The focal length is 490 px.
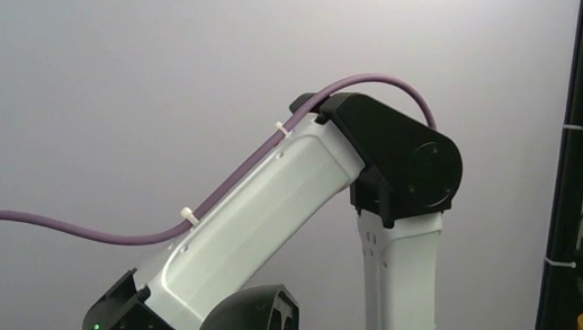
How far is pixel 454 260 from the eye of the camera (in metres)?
0.752

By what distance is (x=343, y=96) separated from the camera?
0.353 metres

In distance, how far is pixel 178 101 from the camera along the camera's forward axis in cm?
77.1

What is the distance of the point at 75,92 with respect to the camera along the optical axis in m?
0.785

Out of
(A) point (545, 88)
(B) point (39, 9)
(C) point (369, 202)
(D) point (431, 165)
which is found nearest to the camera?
(D) point (431, 165)

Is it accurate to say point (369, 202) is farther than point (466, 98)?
No

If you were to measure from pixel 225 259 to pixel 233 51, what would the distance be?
474mm

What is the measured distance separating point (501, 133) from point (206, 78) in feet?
1.486

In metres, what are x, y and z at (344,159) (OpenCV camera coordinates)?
(0.040, -0.004, 0.362)

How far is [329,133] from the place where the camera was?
35.6cm

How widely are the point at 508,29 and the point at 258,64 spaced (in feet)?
1.215

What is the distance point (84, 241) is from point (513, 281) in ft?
2.275

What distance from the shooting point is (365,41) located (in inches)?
28.81

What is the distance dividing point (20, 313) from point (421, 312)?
0.717 m

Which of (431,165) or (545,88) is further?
(545,88)

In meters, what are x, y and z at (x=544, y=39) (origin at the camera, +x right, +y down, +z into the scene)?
(0.369, -0.182, 0.701)

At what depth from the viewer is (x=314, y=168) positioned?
1.182ft

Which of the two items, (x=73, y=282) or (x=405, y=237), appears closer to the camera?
(x=405, y=237)

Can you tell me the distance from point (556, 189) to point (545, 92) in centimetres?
14.8

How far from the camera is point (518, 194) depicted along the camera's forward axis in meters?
0.730

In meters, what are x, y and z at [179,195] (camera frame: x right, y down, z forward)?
(-0.174, 0.049, 0.787)

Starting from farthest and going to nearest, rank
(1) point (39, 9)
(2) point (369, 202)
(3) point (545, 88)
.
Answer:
(1) point (39, 9), (3) point (545, 88), (2) point (369, 202)

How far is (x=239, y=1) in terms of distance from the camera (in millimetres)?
745
